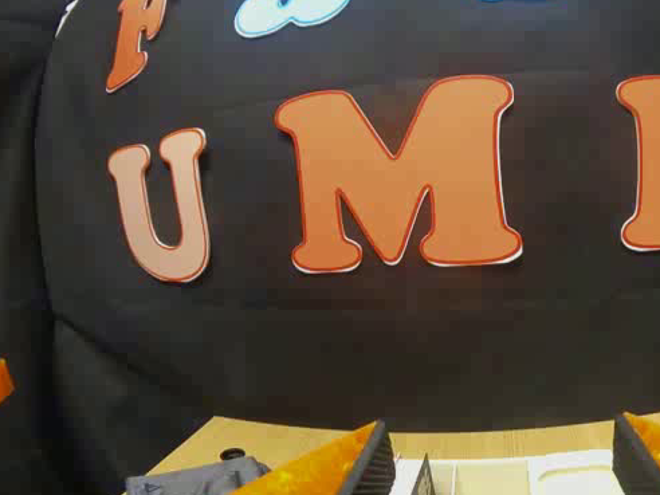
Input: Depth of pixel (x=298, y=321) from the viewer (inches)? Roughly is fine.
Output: 29 inches
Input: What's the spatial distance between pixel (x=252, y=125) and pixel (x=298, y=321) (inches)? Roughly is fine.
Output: 15 inches
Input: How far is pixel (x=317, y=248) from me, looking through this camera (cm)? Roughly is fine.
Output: 67 centimeters
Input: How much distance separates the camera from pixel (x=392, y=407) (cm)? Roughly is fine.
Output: 75 centimeters
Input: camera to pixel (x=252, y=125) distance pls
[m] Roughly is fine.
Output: 0.66 meters
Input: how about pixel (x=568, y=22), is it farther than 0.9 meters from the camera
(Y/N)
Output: N
